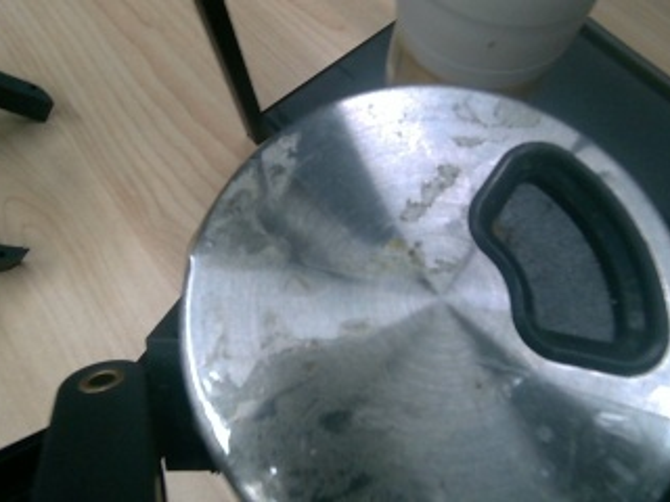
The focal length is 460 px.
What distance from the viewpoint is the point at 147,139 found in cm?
28.9

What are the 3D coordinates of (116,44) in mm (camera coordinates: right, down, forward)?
(-151, -143, 317)

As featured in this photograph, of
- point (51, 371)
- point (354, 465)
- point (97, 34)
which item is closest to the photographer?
point (354, 465)

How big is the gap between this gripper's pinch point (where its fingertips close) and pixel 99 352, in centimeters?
19.3

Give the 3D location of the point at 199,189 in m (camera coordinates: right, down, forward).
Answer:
(-0.081, -0.037, 0.275)

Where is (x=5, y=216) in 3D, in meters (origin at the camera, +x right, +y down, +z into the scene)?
(-0.193, -0.020, 0.271)

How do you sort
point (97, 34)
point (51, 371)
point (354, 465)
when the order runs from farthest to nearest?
point (97, 34)
point (51, 371)
point (354, 465)

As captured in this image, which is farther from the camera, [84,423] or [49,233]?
[49,233]

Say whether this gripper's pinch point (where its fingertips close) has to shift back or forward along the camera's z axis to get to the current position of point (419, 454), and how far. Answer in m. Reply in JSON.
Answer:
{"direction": "back", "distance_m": 0.052}

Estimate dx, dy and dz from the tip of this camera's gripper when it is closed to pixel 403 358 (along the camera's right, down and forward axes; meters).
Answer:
(-0.002, 0.009, -0.046)

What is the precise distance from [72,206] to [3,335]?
8.0 cm

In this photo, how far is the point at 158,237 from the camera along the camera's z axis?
0.27 m

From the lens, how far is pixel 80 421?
0.06 meters

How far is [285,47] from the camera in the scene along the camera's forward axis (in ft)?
1.01

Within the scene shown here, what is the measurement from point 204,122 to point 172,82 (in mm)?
41

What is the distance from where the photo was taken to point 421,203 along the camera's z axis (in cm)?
7.4

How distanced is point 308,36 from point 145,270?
0.19m

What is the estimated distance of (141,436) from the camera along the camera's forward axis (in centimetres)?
6.0

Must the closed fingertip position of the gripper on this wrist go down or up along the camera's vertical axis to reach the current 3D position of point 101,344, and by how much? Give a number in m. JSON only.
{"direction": "down", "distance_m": 0.043}

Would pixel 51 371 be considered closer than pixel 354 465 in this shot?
No

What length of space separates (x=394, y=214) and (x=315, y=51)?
266 mm

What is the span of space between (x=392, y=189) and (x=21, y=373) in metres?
0.25

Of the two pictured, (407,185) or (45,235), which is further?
(45,235)

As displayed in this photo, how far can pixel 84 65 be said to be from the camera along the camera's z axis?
0.31 meters

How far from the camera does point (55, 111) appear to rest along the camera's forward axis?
0.978 feet

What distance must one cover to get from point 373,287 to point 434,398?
18 millimetres

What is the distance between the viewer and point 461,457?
0.06 metres
